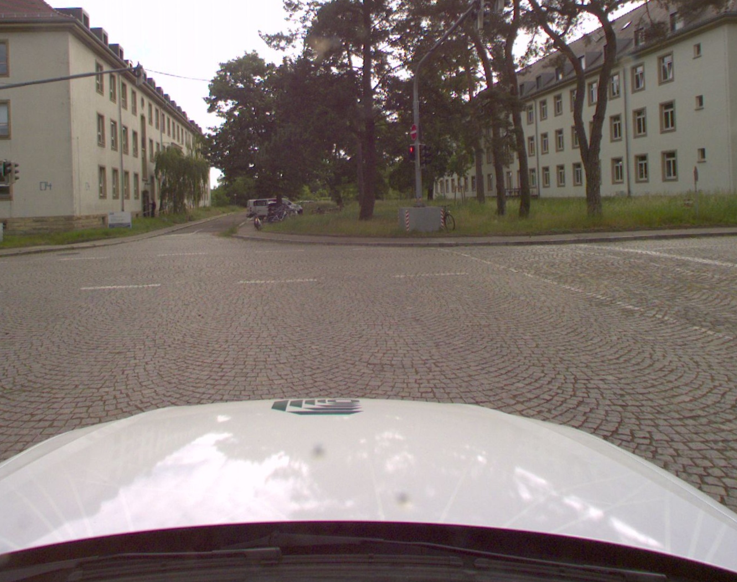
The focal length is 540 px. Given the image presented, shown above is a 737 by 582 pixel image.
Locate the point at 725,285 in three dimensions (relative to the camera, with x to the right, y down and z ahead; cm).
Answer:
(561, -17, 938)

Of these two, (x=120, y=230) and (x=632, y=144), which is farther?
(x=632, y=144)

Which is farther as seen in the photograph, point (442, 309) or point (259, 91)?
point (259, 91)

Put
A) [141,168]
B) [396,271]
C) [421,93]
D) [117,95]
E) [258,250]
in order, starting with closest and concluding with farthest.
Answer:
1. [396,271]
2. [258,250]
3. [421,93]
4. [117,95]
5. [141,168]

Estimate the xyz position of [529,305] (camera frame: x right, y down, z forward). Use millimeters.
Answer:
(2158, 144, 7866)

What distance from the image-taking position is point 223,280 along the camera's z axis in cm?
1028

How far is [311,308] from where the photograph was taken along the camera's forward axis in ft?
25.3

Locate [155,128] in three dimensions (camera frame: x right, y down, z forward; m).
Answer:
(-20.95, -15.59, 48.90)

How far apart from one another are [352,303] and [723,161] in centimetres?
3694

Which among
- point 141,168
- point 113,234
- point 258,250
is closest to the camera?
point 258,250

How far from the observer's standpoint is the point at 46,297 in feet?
28.8

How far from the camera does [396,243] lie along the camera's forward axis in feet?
60.9

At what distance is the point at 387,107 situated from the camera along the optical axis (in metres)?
25.3

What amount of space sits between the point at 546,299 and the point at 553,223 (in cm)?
1330

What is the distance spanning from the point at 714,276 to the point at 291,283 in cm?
741

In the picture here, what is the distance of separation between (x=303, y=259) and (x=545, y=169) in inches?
1972

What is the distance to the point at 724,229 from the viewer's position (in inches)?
774

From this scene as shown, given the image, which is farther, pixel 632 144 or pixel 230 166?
pixel 632 144

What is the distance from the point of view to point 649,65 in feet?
134

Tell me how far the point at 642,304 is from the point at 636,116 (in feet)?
136

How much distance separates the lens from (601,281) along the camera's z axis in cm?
989

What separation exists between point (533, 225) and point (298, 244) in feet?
29.0

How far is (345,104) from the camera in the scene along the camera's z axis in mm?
25467
